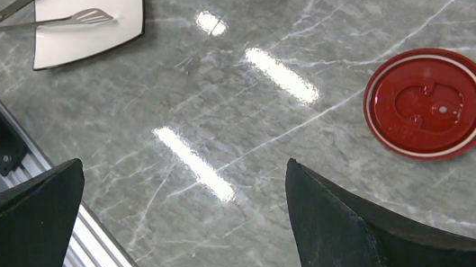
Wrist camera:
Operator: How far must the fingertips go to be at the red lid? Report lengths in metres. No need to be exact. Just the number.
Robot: 0.34
